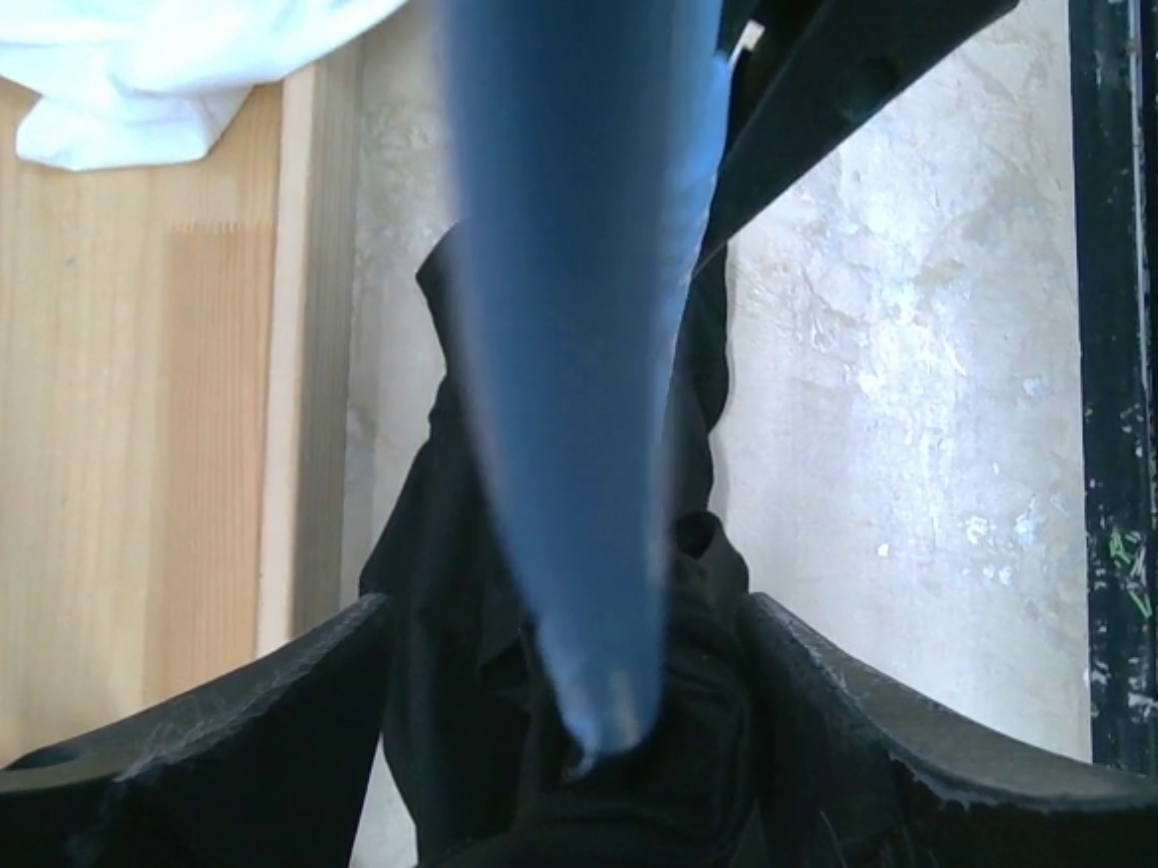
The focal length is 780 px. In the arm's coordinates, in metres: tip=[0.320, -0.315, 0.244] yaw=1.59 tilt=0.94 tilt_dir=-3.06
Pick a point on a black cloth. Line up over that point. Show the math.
Black cloth: pixel (539, 859)
Going straight down, the gripper lands at: (624, 586)
Error right in the image: about -0.003 m
Error up in the image: about -0.041 m
Image right, in the arm's axes = (cos(yaw), sin(yaw)) = (cos(1.59), sin(1.59)) = (-0.019, 1.000)
Image up, in the arm's axes = (-sin(yaw), cos(yaw)) = (-1.000, -0.019)
Move = error right * image right + error up * image up = -0.003 * (-0.019, 1.000) + (-0.041) * (-1.000, -0.019) = (0.041, -0.002) m
New position = tip + move = (0.320, -0.315) + (0.041, -0.002) = (0.361, -0.317) m
Length of the move = sqrt(0.041^2 + (-0.002)^2) = 0.041 m
Lined up before the move (within 0.02 m)? 0.041 >= 0.02, so no
